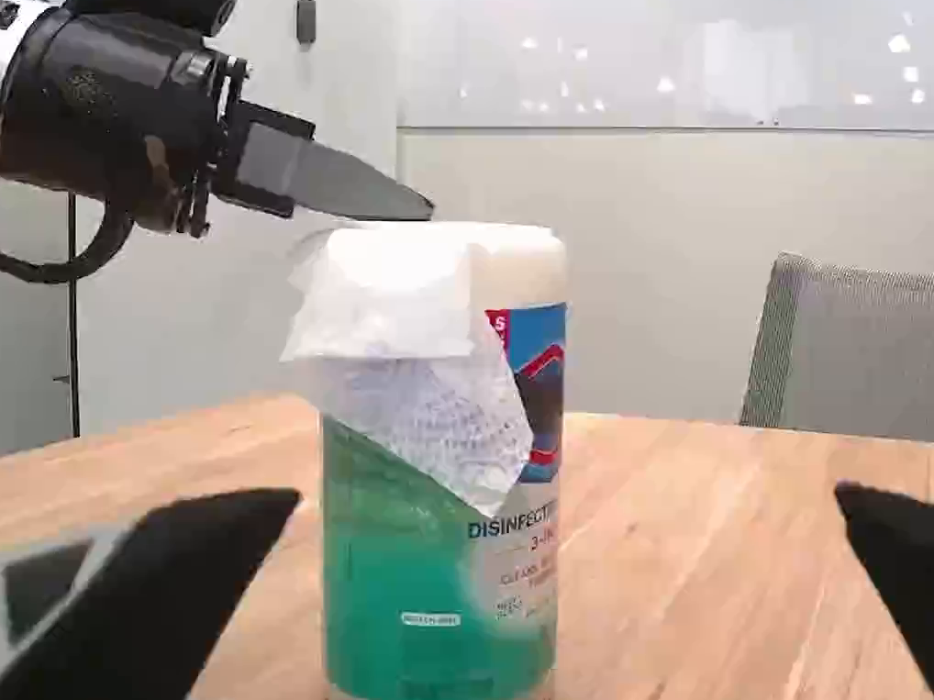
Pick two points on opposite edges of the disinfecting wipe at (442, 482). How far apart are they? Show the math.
True size ≈ 9.7 cm
Edge pixels: (323, 479), (558, 485)
Size in the image = √((558 − 323)² + (485 − 479)²) = 235 px
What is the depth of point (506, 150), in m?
2.984
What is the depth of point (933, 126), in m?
2.477
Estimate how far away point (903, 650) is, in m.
0.450
